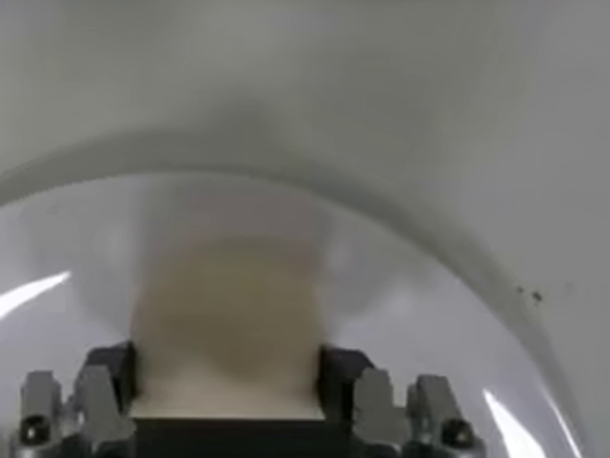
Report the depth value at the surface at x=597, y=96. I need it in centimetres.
29.7 centimetres.
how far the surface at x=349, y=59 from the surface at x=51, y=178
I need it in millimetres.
Estimated: 131 millimetres.
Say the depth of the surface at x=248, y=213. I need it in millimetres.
Roughly 235 millimetres.
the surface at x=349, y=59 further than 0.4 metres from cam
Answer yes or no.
no
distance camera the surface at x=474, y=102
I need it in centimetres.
Looks like 28.4 centimetres.
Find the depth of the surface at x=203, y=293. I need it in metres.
0.231 metres or so.
